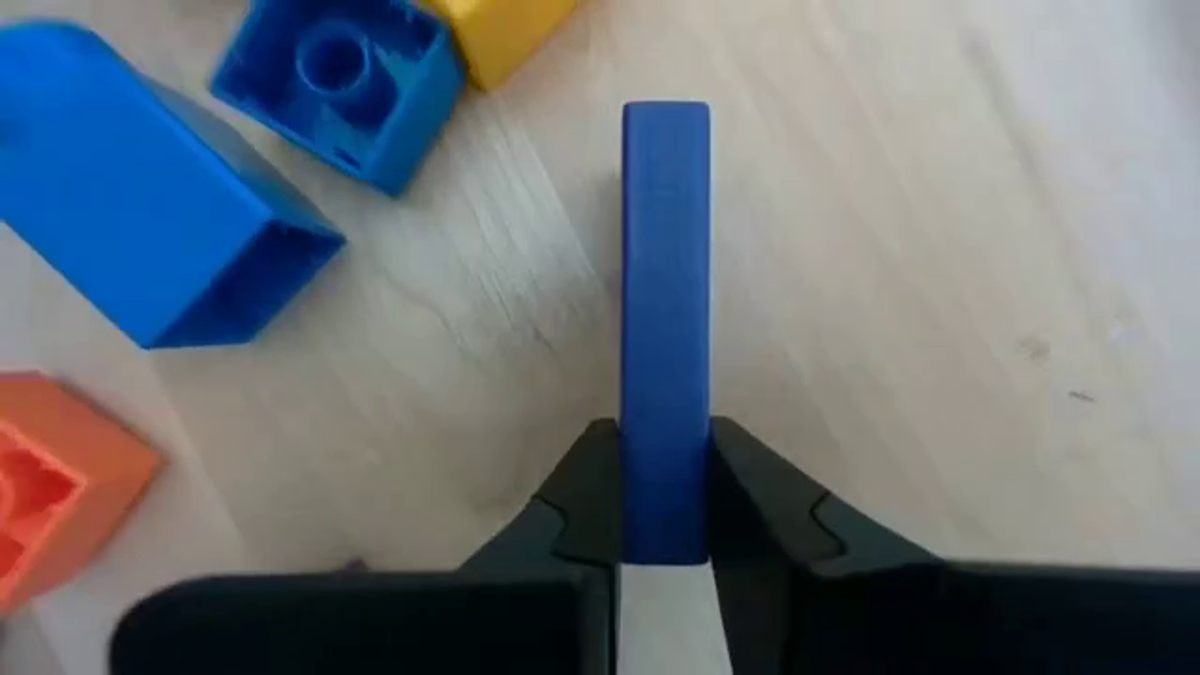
Q1. Could you tell me the width of the blue bar @ (664, 149)? (Unit: cm) Answer in JSON.
A1. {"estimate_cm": 1.3}

Q2. How long is the blue bar @ (664, 149) in reality? (Unit: cm) Answer in JSON.
A2. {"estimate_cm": 7.2}

Q3. Distance between the small blue cube @ (340, 72) and the blue bar @ (664, 149) please
(Unit: cm) Answer in JSON.
A3. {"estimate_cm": 6.3}

Q4. What's the distance from my viewpoint to the blue bar @ (664, 149)? (Unit: cm) Answer in JSON.
A4. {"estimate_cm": 9.5}

